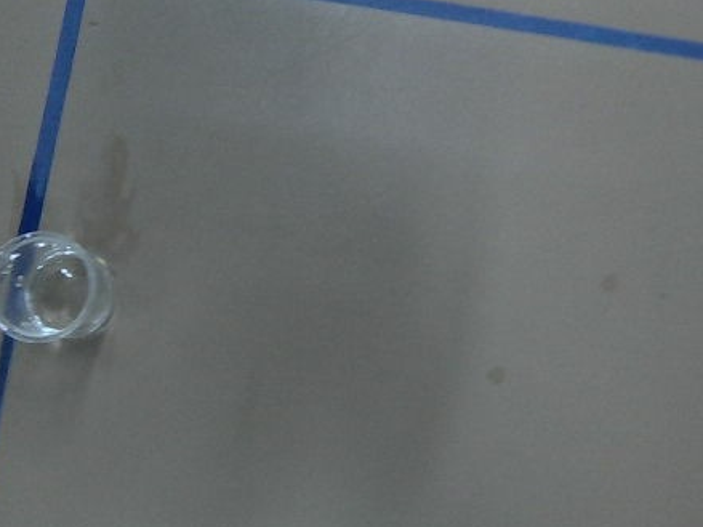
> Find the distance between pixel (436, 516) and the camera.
About 0.389 m.
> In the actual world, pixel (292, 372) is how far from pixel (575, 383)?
About 0.150 m.
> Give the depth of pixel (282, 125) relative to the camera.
About 0.397 m.
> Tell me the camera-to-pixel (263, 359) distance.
About 0.386 m.
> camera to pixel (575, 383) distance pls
About 0.404 m.
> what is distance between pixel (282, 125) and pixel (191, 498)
About 0.201 m.
